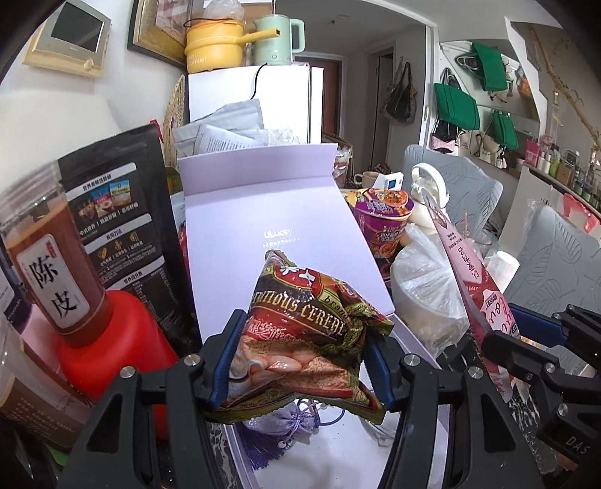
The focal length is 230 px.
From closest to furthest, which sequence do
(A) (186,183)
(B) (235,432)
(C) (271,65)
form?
(B) (235,432) < (A) (186,183) < (C) (271,65)

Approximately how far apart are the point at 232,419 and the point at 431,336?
0.886 feet

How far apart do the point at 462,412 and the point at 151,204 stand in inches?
10.56

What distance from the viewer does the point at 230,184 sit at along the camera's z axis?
296mm

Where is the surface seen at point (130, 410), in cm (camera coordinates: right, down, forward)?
(-5.2, 4.8, 4.4)

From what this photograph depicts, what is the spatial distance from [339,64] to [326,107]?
822 mm

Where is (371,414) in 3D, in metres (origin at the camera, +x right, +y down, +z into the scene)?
(0.030, 0.066, 0.075)

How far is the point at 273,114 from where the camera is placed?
741mm

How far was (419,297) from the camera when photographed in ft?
0.808

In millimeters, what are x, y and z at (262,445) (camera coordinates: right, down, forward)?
(-37, 194, 173)

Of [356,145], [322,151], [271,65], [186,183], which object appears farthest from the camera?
[356,145]

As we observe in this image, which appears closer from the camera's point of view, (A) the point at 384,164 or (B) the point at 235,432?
(B) the point at 235,432

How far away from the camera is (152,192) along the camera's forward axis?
7.50 inches

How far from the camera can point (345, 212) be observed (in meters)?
0.316

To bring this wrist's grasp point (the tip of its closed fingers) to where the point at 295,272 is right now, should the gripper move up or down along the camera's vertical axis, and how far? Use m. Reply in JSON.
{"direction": "up", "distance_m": 0.027}

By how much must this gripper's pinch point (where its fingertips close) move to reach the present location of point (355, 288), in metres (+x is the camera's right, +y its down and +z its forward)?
(0.067, 0.006, 0.136)

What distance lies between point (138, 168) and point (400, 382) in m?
0.254

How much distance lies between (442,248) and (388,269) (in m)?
0.148

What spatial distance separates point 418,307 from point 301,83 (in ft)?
2.773

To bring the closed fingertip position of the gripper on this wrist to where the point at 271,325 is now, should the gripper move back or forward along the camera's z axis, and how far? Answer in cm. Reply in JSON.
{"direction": "back", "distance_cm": 5.3}

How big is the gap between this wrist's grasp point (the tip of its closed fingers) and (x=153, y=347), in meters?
0.117

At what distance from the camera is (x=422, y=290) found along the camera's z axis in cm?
24.9

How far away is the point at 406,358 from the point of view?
7.6 centimetres

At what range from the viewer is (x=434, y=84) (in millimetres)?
1196

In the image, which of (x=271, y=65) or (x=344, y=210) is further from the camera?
(x=271, y=65)

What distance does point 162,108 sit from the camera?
0.571 m

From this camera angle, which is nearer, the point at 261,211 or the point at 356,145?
the point at 261,211
